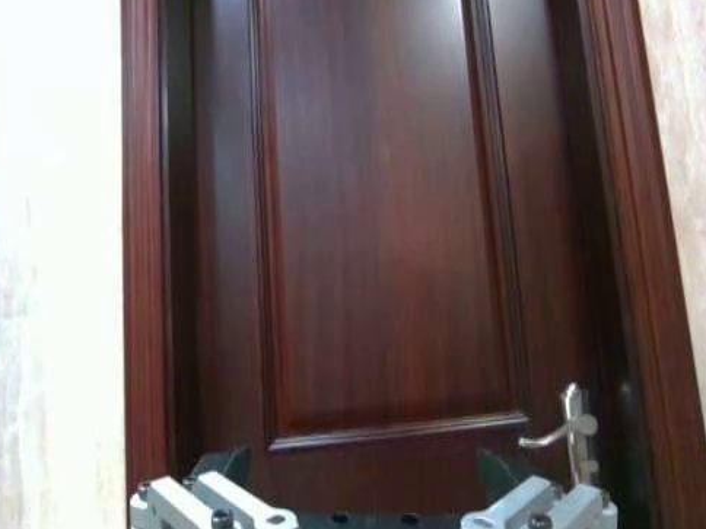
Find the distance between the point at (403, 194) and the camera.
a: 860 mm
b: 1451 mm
a
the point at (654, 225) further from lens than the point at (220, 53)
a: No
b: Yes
a
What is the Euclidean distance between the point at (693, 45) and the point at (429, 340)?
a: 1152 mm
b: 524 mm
b
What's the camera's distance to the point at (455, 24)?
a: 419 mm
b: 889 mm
b
